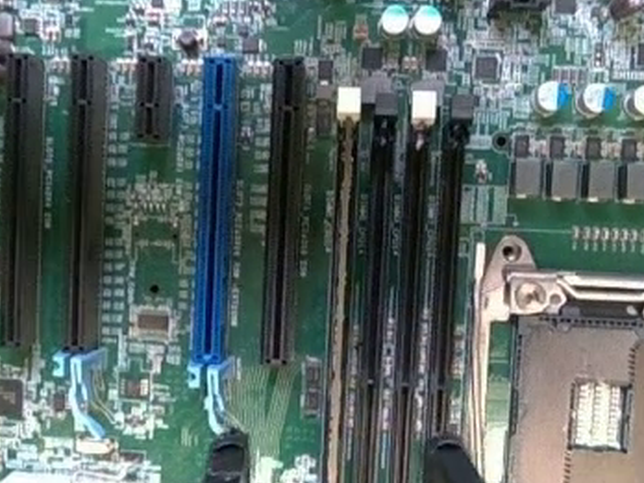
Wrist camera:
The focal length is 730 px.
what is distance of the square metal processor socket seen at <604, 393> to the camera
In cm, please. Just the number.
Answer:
21.7
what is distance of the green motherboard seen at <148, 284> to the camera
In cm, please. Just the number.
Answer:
22.3
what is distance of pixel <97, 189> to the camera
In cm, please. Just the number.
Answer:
21.9
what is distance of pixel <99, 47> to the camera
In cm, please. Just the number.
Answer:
22.1
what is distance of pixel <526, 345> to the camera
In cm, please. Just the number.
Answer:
21.7
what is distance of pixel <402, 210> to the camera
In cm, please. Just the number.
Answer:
21.6
